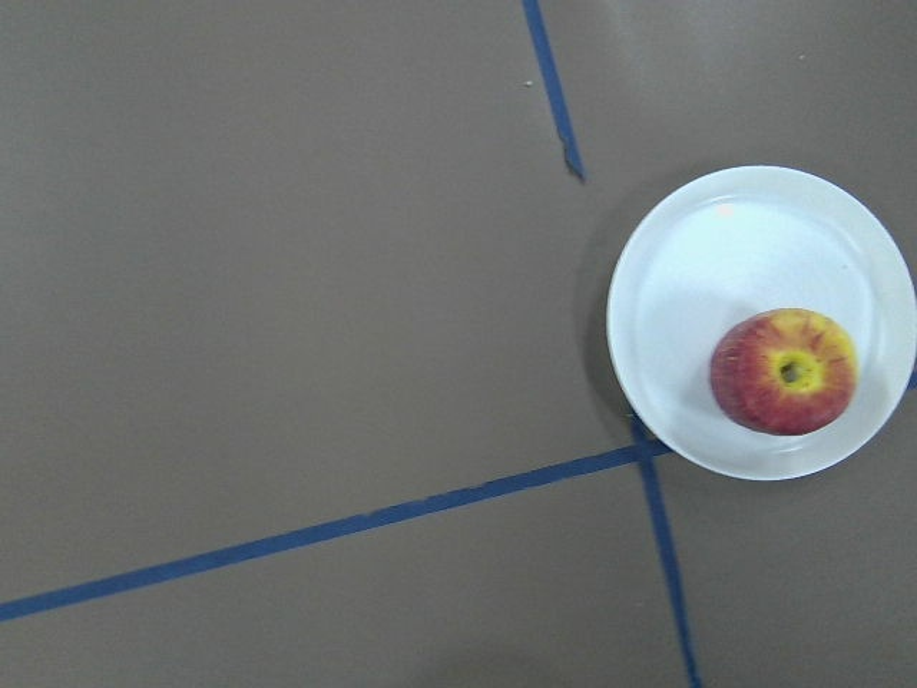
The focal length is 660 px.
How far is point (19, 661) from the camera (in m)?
0.37
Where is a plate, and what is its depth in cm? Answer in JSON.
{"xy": [747, 242], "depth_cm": 40.2}
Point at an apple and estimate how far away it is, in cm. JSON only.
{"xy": [784, 366], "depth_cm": 37.2}
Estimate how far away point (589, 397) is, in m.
0.40
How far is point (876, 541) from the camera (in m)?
0.40
